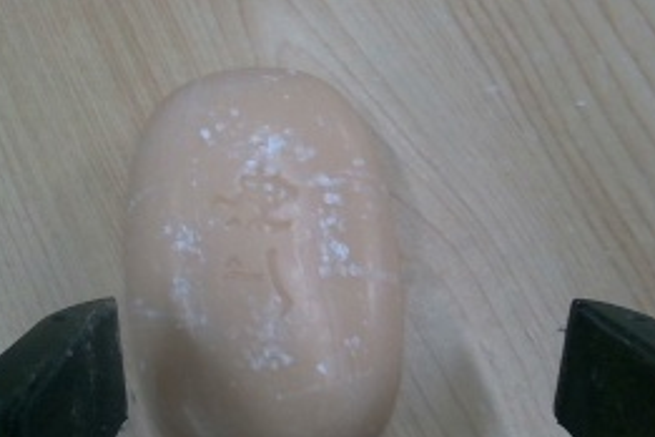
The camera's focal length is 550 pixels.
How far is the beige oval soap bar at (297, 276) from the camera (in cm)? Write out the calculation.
Actual span ≈ 5.5 cm
Endpoints: (126, 276), (397, 276)
Span in pixels = 397 - 126 = 271 px
Depth = focal length × actual span / span in pixels = 550 × 5.5 / 271 = 11.2 cm
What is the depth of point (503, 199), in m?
0.136
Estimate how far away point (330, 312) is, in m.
0.104
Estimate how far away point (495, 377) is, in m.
0.127
